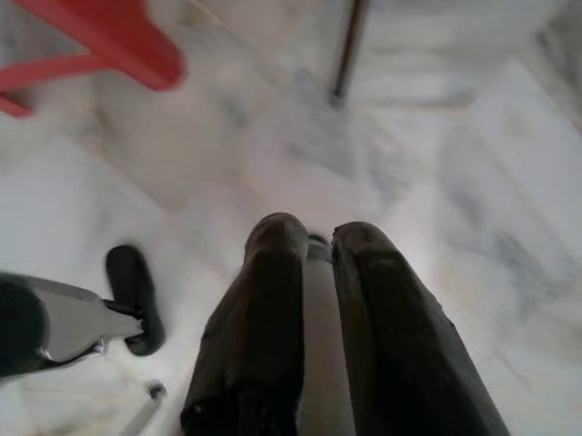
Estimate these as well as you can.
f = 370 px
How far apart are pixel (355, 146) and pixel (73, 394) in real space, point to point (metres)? They're about 0.639 metres apart.
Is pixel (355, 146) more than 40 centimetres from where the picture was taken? Yes
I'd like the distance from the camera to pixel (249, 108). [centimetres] Close to 59.0 centimetres.
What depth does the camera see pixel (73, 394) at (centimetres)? I'd say 62.8 centimetres.
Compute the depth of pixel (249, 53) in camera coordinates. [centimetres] Somewhere near 58.8 centimetres.
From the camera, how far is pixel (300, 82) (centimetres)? 58.8 centimetres, roughly.
